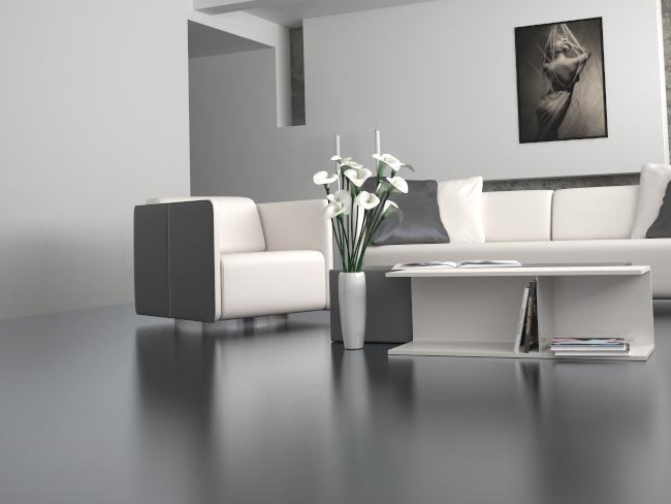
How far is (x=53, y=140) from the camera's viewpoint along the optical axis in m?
6.15

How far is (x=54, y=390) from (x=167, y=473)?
4.03 feet

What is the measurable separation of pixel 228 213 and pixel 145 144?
1.95 metres

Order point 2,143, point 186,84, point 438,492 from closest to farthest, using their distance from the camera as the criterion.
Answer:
1. point 438,492
2. point 2,143
3. point 186,84

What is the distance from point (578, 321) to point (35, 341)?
2578 millimetres

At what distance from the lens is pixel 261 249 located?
540 centimetres

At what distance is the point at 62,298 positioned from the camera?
624 cm

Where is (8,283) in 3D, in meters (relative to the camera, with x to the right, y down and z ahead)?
(-2.03, 0.19, 5.83)

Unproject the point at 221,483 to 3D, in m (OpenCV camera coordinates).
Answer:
(-0.22, 0.45, 1.85)

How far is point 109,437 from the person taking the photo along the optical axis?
2317 millimetres

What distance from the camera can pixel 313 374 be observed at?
317 centimetres

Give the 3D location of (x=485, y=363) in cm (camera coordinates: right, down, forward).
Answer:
(54, 39, 327)

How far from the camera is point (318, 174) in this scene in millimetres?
3629

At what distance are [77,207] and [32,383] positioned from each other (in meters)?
3.32

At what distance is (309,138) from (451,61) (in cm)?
157

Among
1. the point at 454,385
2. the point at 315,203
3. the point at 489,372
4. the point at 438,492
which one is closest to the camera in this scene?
the point at 438,492

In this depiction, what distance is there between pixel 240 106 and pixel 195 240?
4.45 m

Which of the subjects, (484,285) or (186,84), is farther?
(186,84)

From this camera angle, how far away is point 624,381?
278cm

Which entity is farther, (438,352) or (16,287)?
(16,287)

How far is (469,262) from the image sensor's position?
385 centimetres

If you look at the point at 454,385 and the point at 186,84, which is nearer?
the point at 454,385

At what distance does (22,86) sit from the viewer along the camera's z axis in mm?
5900
